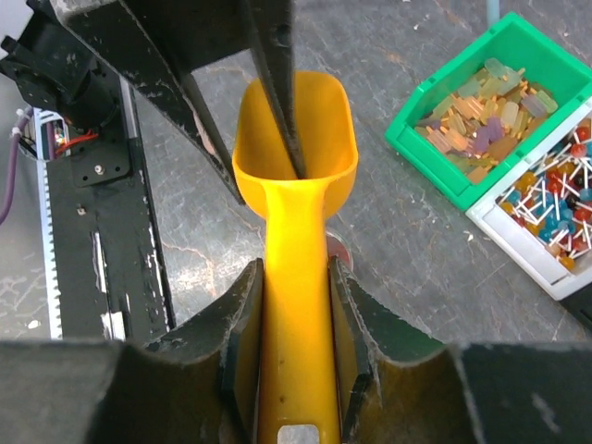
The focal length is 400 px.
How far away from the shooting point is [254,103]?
0.20m

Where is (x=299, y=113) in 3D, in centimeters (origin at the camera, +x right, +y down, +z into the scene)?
(0.2, -5.5, 20.4)

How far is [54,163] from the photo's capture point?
49.3 centimetres

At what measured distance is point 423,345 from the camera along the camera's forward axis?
0.07 metres

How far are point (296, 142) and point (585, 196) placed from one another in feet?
1.20

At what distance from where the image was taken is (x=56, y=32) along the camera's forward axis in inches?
15.19

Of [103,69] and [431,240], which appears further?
[103,69]

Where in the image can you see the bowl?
(326, 125)

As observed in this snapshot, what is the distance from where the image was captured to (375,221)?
0.44 metres

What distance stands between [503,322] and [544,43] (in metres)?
0.29

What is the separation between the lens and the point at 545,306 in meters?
0.40

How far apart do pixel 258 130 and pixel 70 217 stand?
0.37m

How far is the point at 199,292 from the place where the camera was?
43.5cm

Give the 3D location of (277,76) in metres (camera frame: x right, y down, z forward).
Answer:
(-0.008, -0.063, 0.173)

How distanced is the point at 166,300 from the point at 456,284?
0.31 meters

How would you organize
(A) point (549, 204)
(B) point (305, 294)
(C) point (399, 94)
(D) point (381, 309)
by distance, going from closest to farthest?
(D) point (381, 309) < (B) point (305, 294) < (A) point (549, 204) < (C) point (399, 94)

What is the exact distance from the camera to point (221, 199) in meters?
0.47

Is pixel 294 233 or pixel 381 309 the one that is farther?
pixel 294 233
